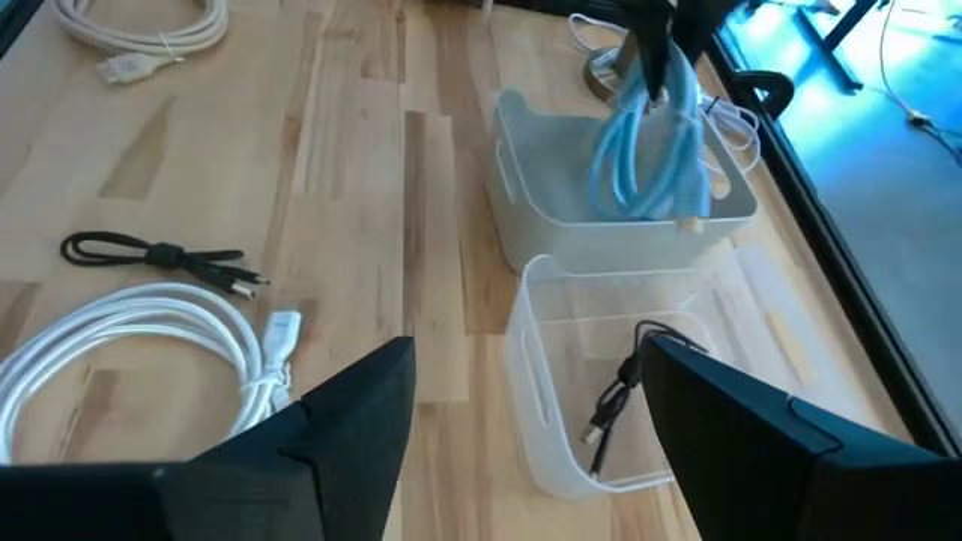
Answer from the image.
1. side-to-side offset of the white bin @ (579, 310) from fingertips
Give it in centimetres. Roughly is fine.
Right: 6cm
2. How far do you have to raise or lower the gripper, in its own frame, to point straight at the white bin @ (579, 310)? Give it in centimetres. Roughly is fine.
Down: 11cm
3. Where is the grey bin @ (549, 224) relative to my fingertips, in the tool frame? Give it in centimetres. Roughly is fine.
Right: 3cm, then down: 3cm, then forward: 21cm
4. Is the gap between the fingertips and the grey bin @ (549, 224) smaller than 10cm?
Nope
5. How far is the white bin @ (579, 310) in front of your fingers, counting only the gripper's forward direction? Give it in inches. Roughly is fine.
10in
